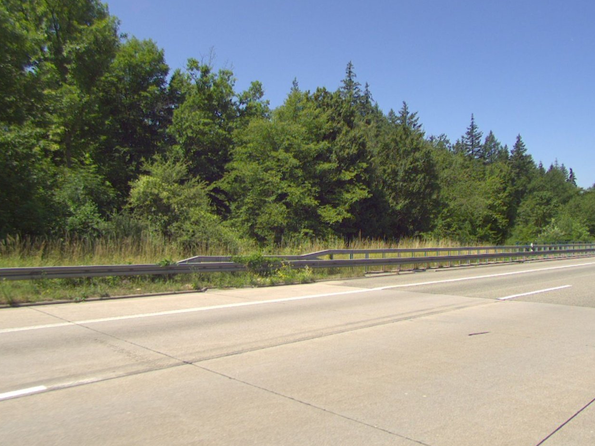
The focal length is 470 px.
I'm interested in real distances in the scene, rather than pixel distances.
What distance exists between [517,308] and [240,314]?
6.19 m

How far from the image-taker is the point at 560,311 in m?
10.8

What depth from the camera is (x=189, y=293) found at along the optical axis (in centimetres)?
1396

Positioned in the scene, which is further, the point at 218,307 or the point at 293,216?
the point at 293,216

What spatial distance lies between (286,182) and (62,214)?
13256 mm

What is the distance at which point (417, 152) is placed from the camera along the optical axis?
41378 mm

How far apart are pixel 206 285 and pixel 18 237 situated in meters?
8.94

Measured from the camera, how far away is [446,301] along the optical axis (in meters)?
12.4

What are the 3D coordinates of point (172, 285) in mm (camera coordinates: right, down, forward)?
(-3797, 1814, 14090)

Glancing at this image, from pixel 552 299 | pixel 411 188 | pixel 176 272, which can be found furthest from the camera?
pixel 411 188

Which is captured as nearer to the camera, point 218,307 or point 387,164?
point 218,307

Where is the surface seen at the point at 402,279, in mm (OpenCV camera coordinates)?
(4240, 2234, 19735)

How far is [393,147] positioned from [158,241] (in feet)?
88.8

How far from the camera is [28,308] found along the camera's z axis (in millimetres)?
10621

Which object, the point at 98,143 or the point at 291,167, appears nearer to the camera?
the point at 291,167

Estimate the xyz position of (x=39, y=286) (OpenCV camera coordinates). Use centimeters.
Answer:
(-676, 159, 1186)

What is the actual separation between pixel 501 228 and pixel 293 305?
59739 mm

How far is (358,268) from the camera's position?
22.6 metres

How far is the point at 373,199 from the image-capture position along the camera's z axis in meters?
35.0

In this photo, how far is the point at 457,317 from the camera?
974 cm

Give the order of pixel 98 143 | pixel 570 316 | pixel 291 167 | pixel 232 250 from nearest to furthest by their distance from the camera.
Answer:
pixel 570 316 → pixel 232 250 → pixel 291 167 → pixel 98 143

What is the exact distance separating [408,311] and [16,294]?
363 inches

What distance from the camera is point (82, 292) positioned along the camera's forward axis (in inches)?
478
